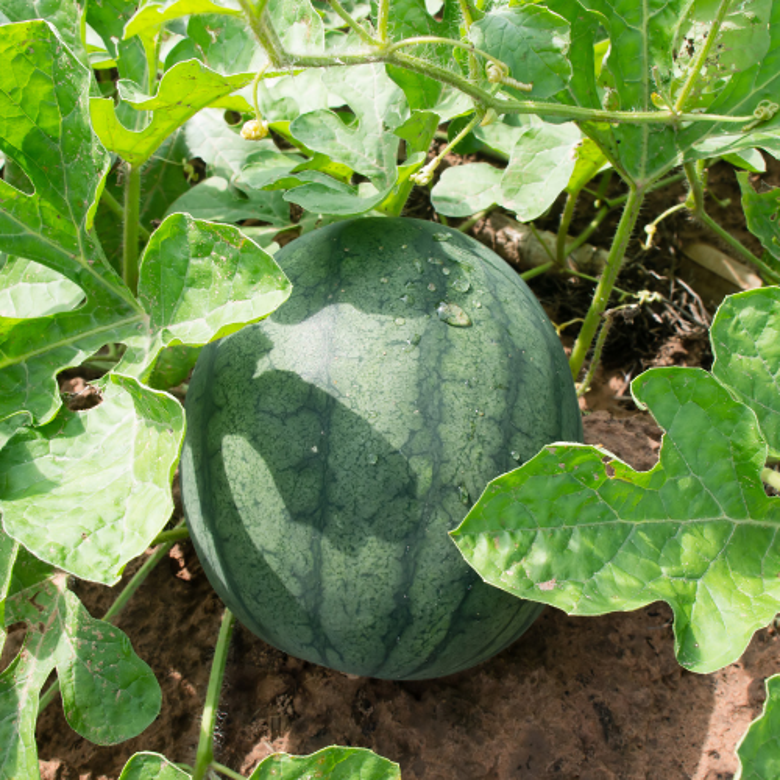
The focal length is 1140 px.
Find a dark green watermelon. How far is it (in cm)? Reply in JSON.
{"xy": [372, 446], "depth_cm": 55.0}
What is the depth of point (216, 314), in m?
0.54
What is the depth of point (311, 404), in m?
0.56
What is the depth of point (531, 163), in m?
0.67
